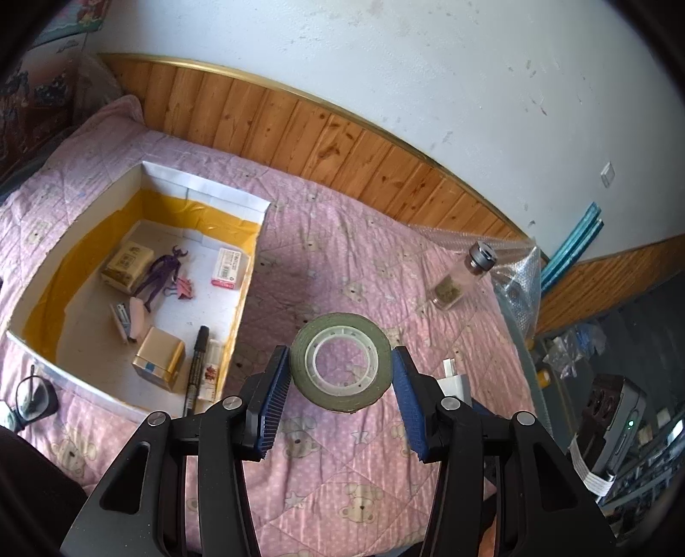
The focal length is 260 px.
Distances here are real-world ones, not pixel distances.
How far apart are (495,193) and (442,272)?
13.13 inches

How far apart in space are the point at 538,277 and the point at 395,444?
0.921 meters

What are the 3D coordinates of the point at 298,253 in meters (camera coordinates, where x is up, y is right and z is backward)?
(0.059, -0.078, -0.498)

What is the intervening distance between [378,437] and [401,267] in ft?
1.388

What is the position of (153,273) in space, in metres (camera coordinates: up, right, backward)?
(0.016, -0.265, -0.310)

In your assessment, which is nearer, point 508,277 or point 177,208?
point 177,208

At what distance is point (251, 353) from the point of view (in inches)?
13.11

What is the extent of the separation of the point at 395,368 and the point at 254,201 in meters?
0.321

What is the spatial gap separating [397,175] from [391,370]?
2.282 feet

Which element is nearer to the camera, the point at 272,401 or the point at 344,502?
the point at 272,401

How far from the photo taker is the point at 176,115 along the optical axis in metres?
0.521

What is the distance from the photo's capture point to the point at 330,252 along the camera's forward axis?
1.806 ft

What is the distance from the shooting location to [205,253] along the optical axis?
1.291ft

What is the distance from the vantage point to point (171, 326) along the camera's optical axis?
293 millimetres

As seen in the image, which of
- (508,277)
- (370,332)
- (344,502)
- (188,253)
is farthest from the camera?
(508,277)

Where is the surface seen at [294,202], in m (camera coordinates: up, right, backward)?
(0.199, -0.108, -0.612)

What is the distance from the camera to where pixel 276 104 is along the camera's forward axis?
0.544 metres

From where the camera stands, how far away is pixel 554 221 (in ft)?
2.530

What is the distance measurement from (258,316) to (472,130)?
719 millimetres

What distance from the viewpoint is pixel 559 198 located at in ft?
2.290

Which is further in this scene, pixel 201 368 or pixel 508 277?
pixel 508 277

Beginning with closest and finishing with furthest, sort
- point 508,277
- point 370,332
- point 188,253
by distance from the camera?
point 370,332, point 188,253, point 508,277

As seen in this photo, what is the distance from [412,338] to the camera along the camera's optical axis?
499 mm
